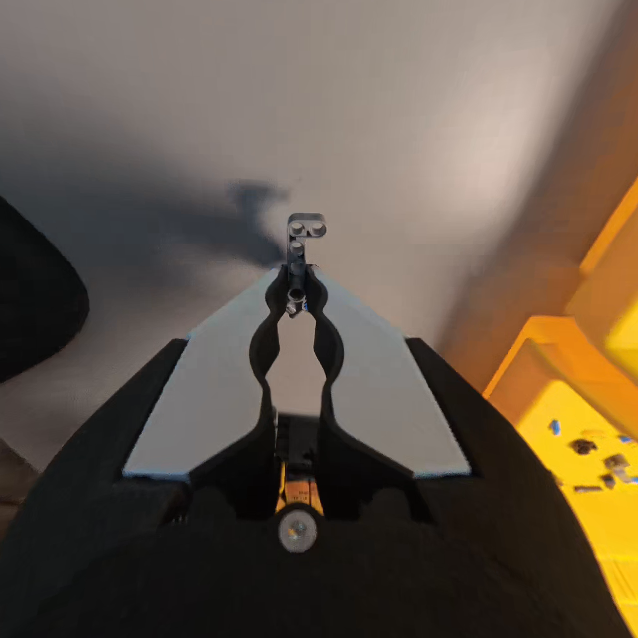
The additional distance from the camera to pixel (265,496), beyond pixel (590,126), is 72 mm.
Pixel (332,546) lies at a distance from pixel (387,143) of about 135 mm.
Pixel (571,404) lies at roughly 243 mm from the camera.
Of the two, pixel (332,546) and pixel (622,103), the one nearest the camera is pixel (332,546).
The straight-line distance between pixel (571,404) and pixel (134,147) is 291 mm.
